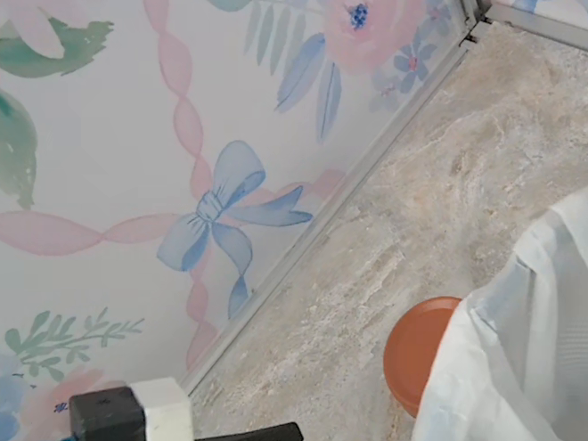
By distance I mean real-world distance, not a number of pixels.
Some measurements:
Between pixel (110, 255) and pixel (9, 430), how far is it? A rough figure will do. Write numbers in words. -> nineteen centimetres
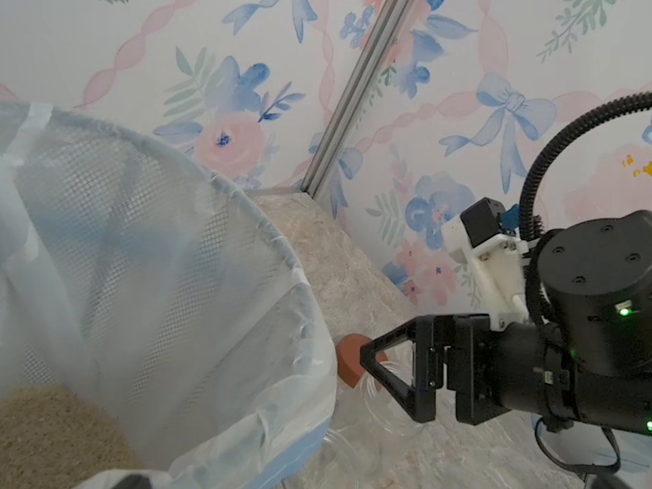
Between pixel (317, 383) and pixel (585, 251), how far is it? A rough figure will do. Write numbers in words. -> fifteen centimetres
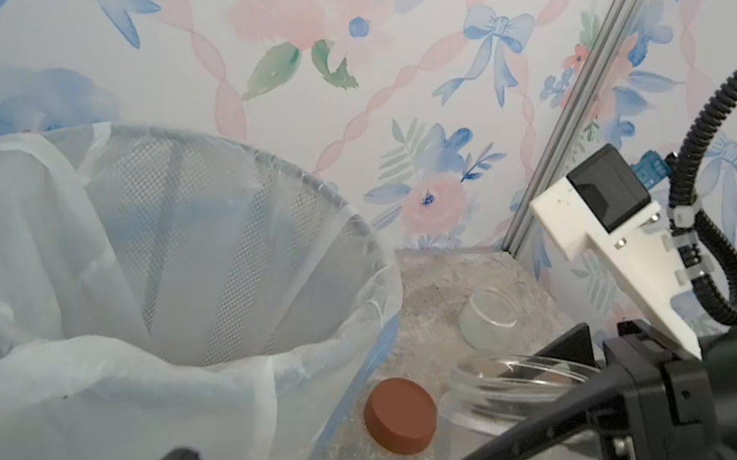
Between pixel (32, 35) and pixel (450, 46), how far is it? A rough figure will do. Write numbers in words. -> fifty centimetres
